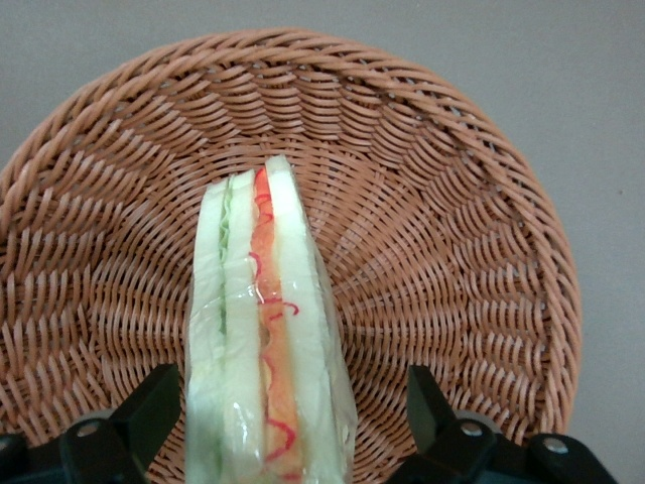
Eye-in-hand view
Operator: pointing at the basket at (442, 202): required horizontal and vertical move
A rough figure will do. Answer in a sentence.
Robot: Go 0.08 meters to the right and 0.07 meters up.
Operator: Estimate the sideways and vertical offset of the sandwich at (264, 333) from the gripper's line of sight. A rough figure will do. Tell me briefly.
Robot: About 0.01 meters to the left and 0.03 meters up.
Operator: After a 0.03 meters push forward along its pointing axis, is the end effector still shy of the basket at (442, 202)?
Robot: Yes
